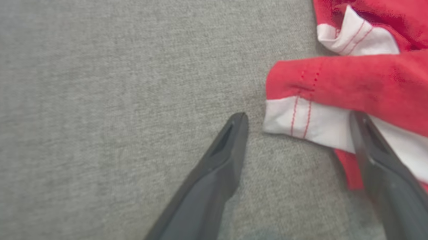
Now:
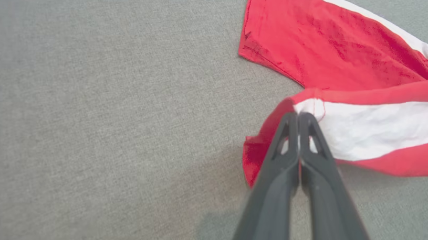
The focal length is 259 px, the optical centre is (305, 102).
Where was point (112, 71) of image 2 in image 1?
out of view
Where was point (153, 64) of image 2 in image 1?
out of view
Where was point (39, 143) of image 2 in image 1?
out of view
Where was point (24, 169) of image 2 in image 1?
out of view
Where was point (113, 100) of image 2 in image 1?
out of view
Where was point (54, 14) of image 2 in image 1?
out of view
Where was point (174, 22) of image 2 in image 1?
out of view
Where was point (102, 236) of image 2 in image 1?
out of view
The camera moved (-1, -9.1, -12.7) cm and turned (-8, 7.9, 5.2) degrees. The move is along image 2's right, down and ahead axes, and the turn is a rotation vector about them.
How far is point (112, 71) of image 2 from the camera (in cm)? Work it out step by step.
In image 1: out of view, so can't triangulate
Depth ≈ 23.5 cm
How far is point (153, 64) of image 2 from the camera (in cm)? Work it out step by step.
In image 1: out of view, so can't triangulate
Depth ≈ 25.0 cm
